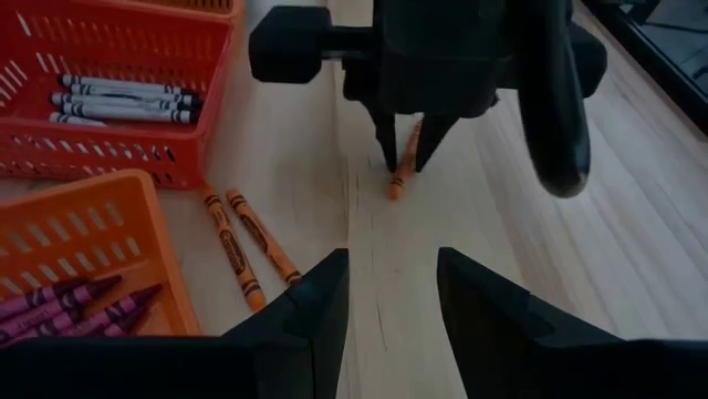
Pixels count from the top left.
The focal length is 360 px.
<question>What's the sideways correction so the jaws line up with the red basket near (166, 44)? [meters] Reply in plain English.</question>
<answer>To line the gripper up with the red basket near (166, 44), it needs to move 0.143 metres left.</answer>
<question>Tool tip moves 0.3 metres along its heading. Still short of the red basket near (166, 44) afterwards?</question>
<answer>No.</answer>
<question>Up or down in the image to point at the red basket near (166, 44)? Reply in plain English.</question>
<answer>For pointing at the red basket near (166, 44), the required shift in the wrist image is up.</answer>
